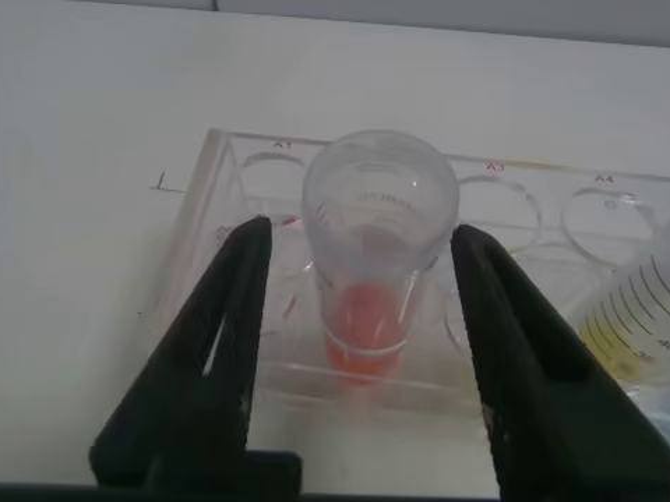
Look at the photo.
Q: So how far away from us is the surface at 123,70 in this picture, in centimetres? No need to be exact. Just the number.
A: 30
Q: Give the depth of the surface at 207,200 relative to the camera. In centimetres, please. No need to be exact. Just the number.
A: 25
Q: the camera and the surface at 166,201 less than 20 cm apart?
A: No
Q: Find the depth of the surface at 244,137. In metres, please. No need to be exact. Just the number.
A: 0.26
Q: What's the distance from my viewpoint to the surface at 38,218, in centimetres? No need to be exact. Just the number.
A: 24
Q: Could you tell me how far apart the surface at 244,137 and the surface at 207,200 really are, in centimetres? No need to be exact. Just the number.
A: 4
